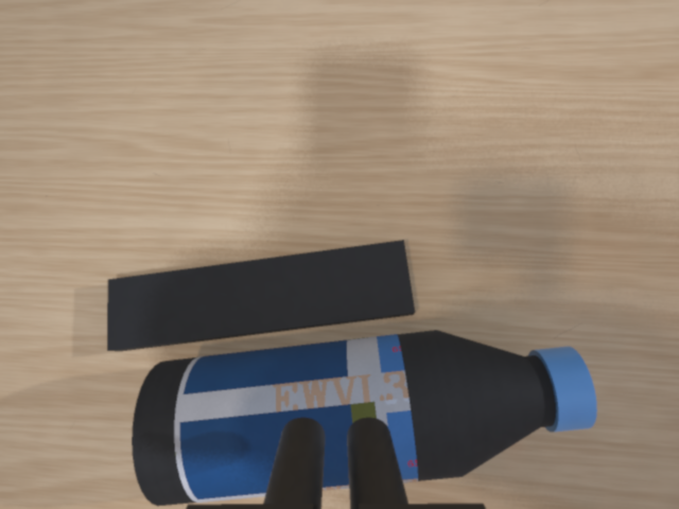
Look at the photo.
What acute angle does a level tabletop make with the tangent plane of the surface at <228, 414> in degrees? 12
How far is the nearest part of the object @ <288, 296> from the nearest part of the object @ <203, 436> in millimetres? 12
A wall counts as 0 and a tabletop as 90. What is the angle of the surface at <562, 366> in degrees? 56
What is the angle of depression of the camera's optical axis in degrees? 76
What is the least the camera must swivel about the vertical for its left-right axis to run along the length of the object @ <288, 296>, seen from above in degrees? 7
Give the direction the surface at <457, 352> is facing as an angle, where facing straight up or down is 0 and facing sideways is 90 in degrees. 48
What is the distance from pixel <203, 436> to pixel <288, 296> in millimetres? 71
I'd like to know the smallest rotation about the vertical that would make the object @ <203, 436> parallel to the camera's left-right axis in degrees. 6
